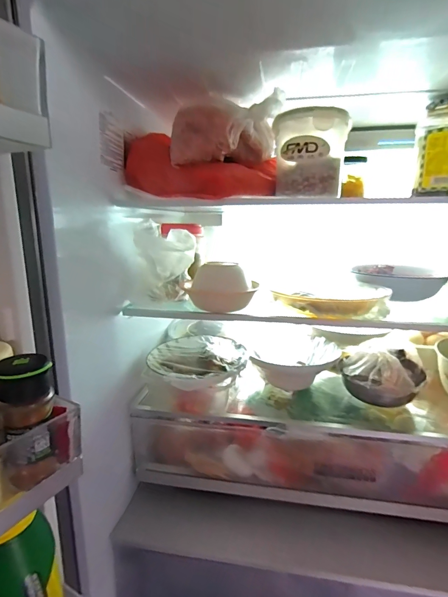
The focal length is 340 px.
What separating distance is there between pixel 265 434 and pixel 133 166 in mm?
481

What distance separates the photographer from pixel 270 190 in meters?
0.531

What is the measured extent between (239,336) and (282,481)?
286 millimetres

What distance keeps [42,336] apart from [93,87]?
34.0cm

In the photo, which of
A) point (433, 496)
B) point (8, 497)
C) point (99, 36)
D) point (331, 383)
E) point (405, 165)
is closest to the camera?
point (8, 497)

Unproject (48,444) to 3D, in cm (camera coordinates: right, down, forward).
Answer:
(-14.2, 11.8, 27.4)

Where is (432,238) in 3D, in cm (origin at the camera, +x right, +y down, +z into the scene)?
(47.6, -13.8, 77.8)

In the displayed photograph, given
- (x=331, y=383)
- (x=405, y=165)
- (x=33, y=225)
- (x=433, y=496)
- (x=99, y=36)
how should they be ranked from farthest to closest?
(x=331, y=383), (x=405, y=165), (x=433, y=496), (x=99, y=36), (x=33, y=225)

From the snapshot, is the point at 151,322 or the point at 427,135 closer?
the point at 427,135

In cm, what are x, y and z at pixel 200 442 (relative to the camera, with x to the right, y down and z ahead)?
(-4.2, 25.9, 61.2)

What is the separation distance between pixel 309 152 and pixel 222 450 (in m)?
0.500

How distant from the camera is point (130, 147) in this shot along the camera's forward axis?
53.7 centimetres

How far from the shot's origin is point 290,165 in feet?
1.602

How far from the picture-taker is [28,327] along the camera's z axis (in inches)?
12.62

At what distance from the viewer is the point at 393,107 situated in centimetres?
64.4

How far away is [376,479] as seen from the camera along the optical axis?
1.753ft

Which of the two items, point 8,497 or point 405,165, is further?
point 405,165

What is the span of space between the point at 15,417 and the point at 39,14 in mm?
400

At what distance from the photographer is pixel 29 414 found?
0.266m

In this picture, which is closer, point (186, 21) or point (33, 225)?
point (33, 225)

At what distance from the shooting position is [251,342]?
688 mm

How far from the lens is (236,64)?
65.6 centimetres

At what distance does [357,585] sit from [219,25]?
0.951 m
